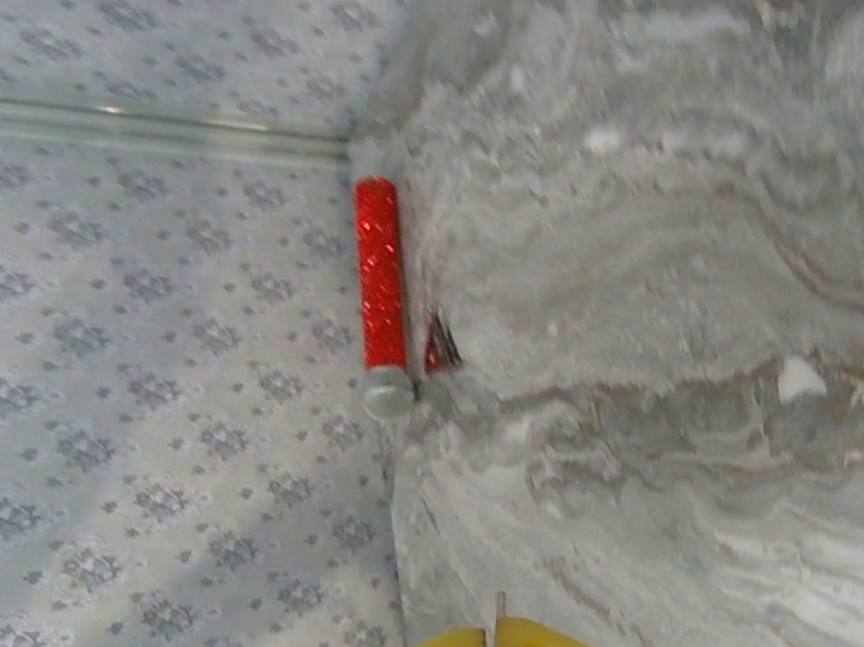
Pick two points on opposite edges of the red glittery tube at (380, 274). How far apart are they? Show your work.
Real size ≈ 18.4 cm
Edge pixels: (374, 177), (386, 366)
Apparent size = √((386 − 374)² + (366 − 177)²) = 189 px
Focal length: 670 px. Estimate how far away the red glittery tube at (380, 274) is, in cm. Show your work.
Depth = focal length × real size / apparent size = 670 × 18.4 / 189 = 65.2 cm
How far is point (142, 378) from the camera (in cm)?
68.9
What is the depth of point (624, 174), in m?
0.351
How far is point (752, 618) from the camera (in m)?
0.292
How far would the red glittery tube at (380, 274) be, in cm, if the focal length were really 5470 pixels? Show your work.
Depth = focal length × real size / apparent size = 5470 × 18.4 / 189 = 532.5 cm
